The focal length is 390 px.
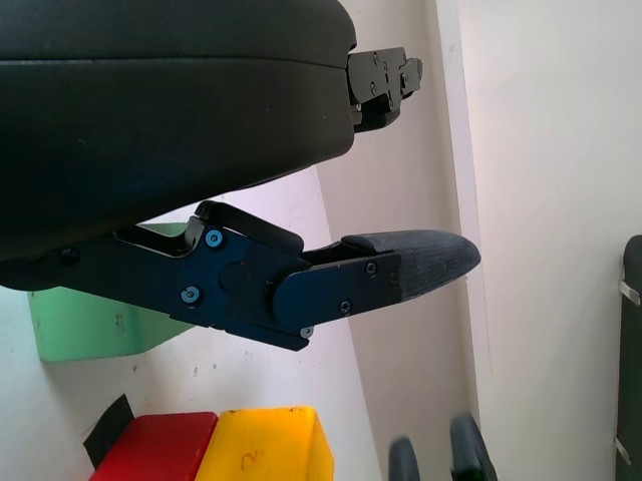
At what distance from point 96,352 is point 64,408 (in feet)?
0.13

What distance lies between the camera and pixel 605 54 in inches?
14.86

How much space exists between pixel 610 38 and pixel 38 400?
514 mm

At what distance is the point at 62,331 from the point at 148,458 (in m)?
0.07

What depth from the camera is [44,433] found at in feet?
0.50

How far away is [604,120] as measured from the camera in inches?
15.31

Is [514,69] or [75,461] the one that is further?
[514,69]

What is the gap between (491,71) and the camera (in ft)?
1.36

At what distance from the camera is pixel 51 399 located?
15.7 centimetres

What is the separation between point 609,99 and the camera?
38.4 centimetres

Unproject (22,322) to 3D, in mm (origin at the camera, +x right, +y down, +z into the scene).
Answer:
(-114, 33, 149)

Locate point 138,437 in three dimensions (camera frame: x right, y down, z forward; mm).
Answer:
(-84, 93, 181)

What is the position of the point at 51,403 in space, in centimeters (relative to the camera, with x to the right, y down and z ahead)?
(-10.8, 6.7, 15.7)

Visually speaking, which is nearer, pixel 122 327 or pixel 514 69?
pixel 122 327

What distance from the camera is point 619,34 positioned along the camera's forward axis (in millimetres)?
372

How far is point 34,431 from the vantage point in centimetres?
14.9

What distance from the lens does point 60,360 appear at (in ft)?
0.49

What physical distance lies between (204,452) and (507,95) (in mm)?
426

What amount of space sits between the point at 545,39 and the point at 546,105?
64mm

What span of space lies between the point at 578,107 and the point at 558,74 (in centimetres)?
3.9
